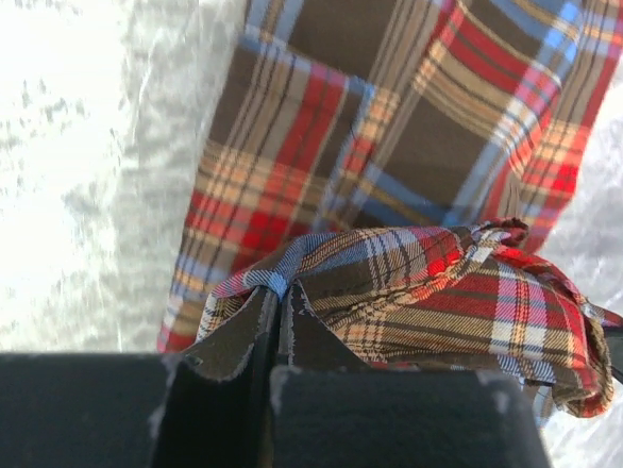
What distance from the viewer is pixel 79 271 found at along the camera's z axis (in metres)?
0.19

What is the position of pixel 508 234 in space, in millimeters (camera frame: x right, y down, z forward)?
(88, 0, 187)

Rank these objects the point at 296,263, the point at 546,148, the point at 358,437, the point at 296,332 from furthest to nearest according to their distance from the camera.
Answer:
1. the point at 546,148
2. the point at 296,263
3. the point at 296,332
4. the point at 358,437

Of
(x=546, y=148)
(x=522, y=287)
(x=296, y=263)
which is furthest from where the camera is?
(x=546, y=148)

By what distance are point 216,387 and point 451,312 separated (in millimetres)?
140

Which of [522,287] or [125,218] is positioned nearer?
[522,287]

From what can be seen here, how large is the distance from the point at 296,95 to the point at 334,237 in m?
0.07

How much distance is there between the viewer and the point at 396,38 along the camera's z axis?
19.3cm

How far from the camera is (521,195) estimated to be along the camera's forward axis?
26.5 centimetres

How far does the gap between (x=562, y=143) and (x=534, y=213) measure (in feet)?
0.15

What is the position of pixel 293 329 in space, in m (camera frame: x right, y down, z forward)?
(-0.004, 0.022, 0.095)

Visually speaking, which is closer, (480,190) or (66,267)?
(66,267)

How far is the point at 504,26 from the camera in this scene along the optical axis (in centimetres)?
20.3

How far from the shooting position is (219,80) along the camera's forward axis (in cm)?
18.6

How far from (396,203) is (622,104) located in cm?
20.0

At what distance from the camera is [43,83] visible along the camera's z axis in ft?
0.53

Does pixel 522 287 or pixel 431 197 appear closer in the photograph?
pixel 522 287

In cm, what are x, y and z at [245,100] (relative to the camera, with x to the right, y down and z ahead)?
(-2.9, -5.9, 18.2)

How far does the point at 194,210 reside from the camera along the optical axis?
19.6 centimetres

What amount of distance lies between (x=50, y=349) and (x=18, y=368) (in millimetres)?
202

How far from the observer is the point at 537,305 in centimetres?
16.7

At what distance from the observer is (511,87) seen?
21.1 cm
